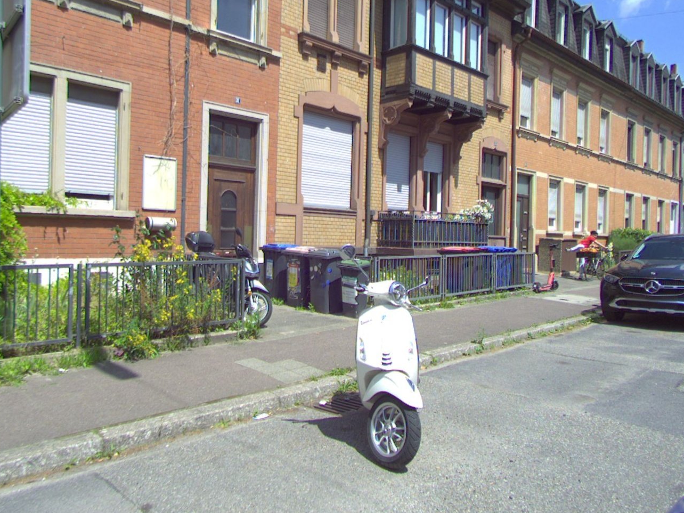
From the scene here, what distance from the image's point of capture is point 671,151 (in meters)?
30.2

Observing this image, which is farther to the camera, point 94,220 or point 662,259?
point 662,259

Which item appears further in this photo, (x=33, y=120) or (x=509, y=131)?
(x=509, y=131)

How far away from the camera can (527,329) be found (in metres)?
8.79

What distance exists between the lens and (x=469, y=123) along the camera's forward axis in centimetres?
1503

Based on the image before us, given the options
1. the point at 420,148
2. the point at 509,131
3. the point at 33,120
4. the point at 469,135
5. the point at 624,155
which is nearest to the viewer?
the point at 33,120

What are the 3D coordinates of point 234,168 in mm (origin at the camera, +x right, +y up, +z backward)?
(-2097, 1645, -10020)

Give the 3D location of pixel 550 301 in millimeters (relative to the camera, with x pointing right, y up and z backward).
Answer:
(4344, -907, -11882)

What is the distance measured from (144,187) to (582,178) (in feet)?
61.1

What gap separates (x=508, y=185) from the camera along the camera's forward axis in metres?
17.7

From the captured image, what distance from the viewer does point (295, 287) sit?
953 cm

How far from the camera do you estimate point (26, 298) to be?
6199 mm

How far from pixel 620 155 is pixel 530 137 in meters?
8.35

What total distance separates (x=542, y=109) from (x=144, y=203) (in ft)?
50.7

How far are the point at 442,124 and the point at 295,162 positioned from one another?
18.5 ft

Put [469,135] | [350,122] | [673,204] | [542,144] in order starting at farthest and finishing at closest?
[673,204] → [542,144] → [469,135] → [350,122]

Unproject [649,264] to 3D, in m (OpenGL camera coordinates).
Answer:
(5.35, -0.12, -10.10)

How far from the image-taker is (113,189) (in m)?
8.18

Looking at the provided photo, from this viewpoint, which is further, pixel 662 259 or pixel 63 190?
pixel 662 259

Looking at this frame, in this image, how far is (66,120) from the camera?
7576mm

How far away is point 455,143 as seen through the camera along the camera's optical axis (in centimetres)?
1532

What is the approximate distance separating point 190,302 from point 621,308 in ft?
26.4

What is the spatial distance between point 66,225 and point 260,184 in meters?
3.93
